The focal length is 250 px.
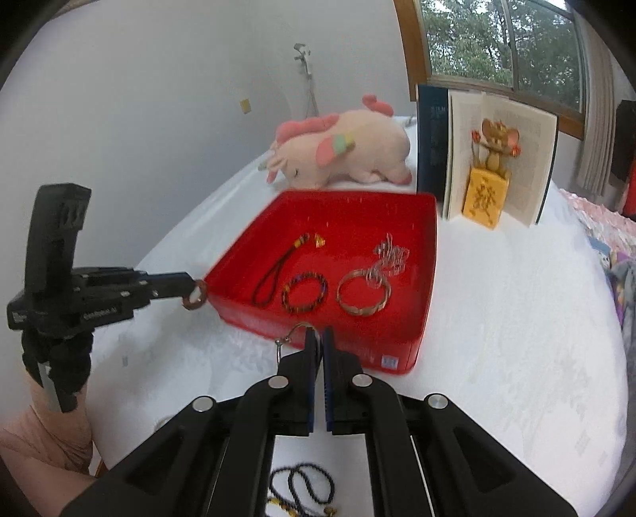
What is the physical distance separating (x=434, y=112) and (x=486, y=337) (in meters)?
0.319

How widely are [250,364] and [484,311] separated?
0.913 ft

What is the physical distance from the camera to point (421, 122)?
296mm

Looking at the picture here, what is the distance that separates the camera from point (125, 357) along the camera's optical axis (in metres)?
0.299

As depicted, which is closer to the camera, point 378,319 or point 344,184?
point 378,319

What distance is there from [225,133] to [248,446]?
1578 millimetres

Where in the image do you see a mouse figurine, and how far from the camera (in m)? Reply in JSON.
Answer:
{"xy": [491, 175], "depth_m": 0.285}

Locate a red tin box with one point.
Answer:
(427, 278)

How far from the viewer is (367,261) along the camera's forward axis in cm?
33.2

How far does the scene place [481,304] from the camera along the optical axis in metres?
0.241

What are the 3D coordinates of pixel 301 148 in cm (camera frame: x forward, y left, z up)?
(43.0, 3.2, 23.7)

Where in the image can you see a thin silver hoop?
(294, 332)

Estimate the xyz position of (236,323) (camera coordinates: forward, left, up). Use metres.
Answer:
(0.287, 0.100, -0.065)

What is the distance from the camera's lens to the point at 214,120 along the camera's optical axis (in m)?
1.141

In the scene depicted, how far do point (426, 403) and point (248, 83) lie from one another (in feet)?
5.985

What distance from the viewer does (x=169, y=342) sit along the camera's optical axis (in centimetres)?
30.4

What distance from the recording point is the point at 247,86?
48.85 inches

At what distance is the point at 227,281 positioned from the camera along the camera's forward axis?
1.033 ft

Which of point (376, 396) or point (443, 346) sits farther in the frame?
point (443, 346)

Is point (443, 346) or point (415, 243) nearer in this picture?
point (443, 346)
